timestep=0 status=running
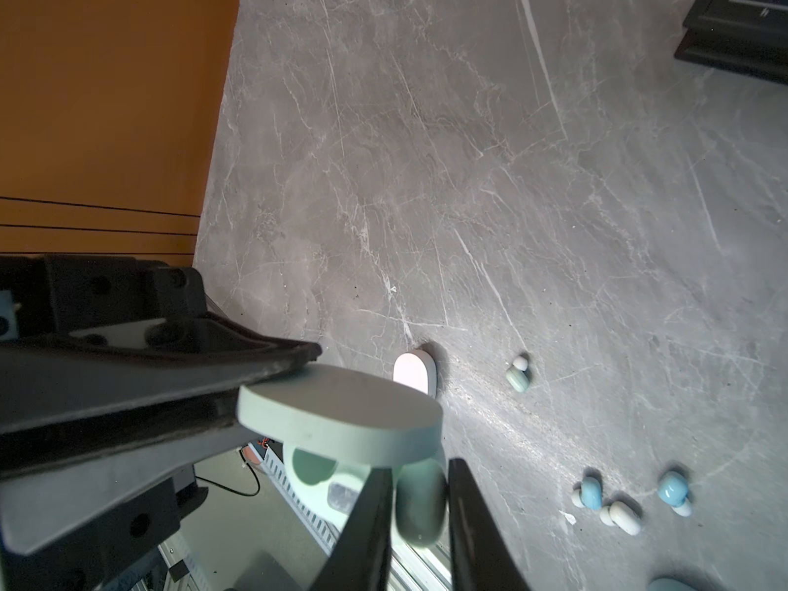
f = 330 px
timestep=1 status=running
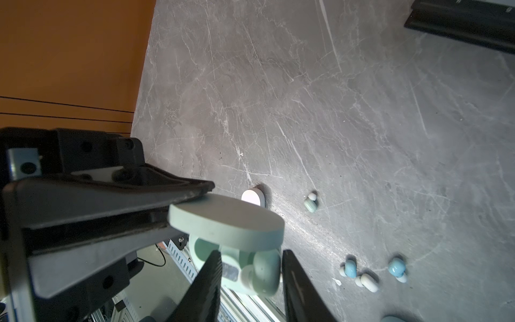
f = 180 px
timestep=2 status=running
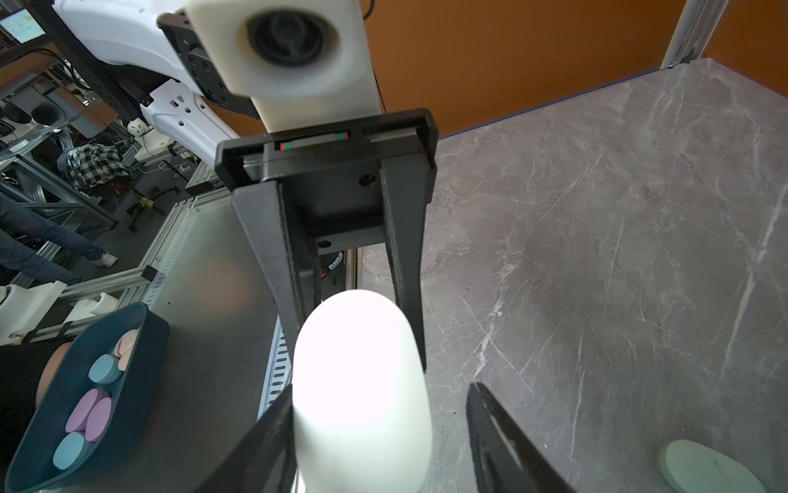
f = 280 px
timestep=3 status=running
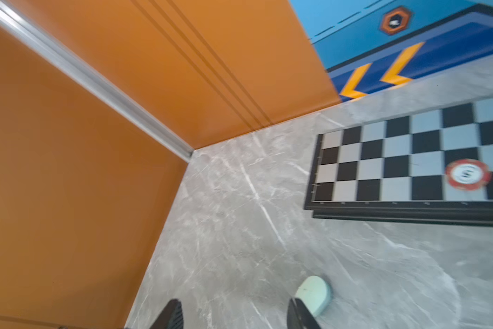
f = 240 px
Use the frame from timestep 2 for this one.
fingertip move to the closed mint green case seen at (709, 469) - Right: 26.4 cm / down: 17.0 cm / forward: 5.7 cm
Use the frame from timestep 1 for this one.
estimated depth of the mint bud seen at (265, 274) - 9.8 cm
